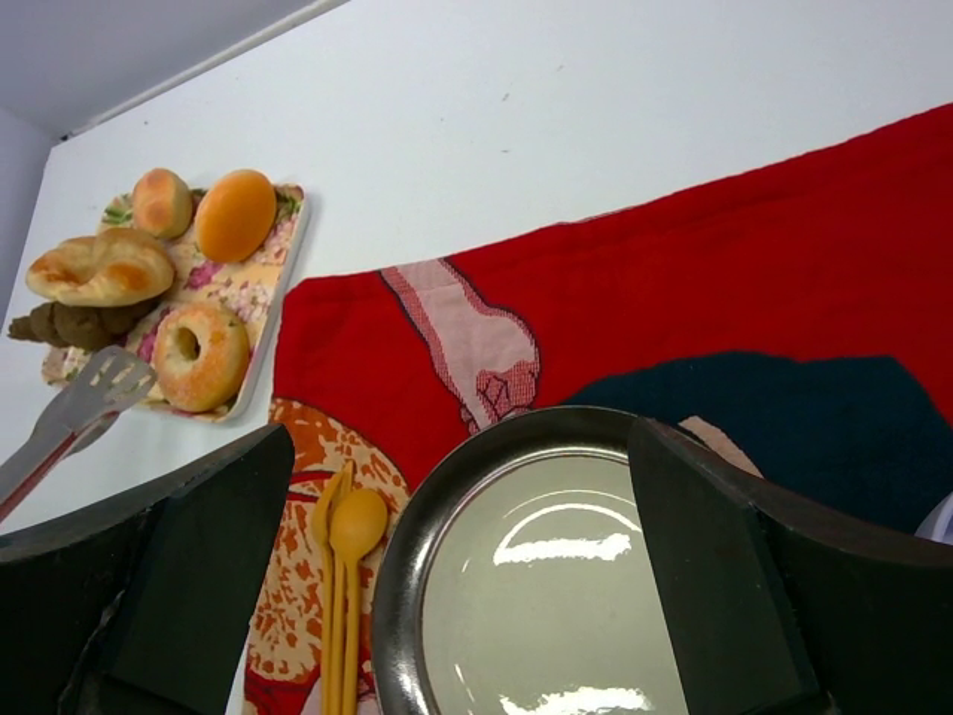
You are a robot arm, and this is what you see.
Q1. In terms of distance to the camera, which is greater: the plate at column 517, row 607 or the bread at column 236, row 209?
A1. bread

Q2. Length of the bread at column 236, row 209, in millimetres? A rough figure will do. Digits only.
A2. 81

